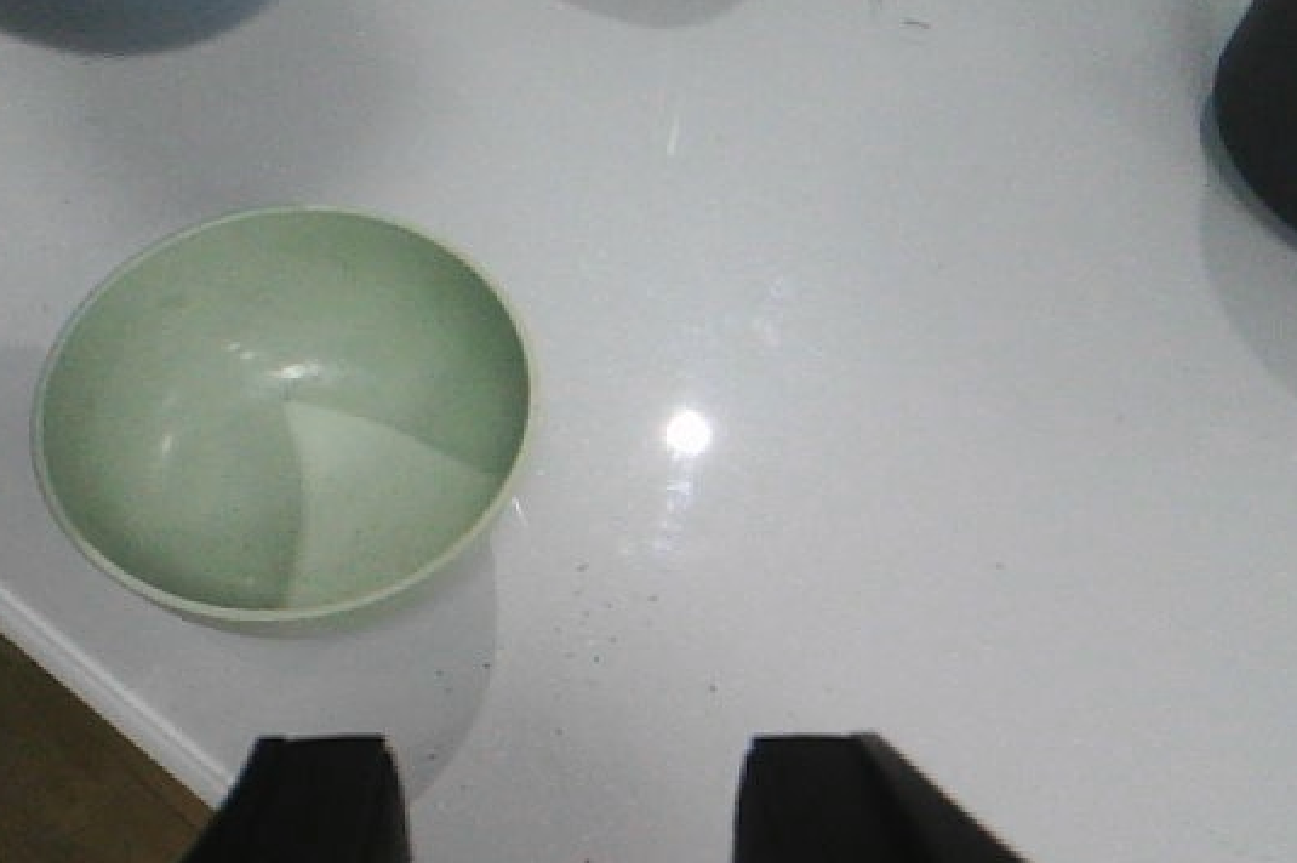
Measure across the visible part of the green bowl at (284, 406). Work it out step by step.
Physical size ≈ 12.9 cm
Opposite edges: (35, 414), (529, 414)
Apparent size = 529 - 35 = 494 px
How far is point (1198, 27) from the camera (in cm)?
49.5
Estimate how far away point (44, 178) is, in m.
0.435
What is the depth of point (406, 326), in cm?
36.8
